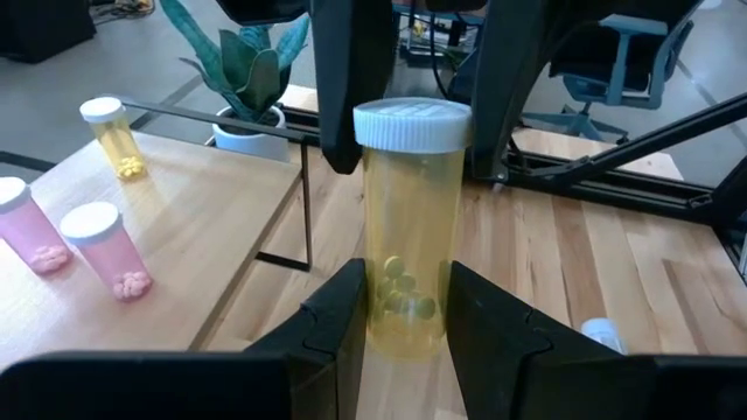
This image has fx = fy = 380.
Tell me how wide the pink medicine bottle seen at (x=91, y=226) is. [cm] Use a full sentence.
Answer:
For the pink medicine bottle seen at (x=91, y=226), the width is 2.7 centimetres.
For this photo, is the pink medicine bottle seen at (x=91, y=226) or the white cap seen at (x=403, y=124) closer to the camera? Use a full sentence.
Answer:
From the camera's viewpoint, the closer of the pink medicine bottle seen at (x=91, y=226) and the white cap seen at (x=403, y=124) is the white cap.
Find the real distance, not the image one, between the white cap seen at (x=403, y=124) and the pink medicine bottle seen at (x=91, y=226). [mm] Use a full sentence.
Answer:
The actual distance between the white cap seen at (x=403, y=124) and the pink medicine bottle seen at (x=91, y=226) is close to 197 millimetres.
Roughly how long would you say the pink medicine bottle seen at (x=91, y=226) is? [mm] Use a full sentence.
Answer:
Lengthwise, the pink medicine bottle seen at (x=91, y=226) comes in at around 64 millimetres.
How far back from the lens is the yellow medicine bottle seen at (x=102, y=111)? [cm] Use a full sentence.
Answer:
The yellow medicine bottle seen at (x=102, y=111) sits 27.7 centimetres from the camera.
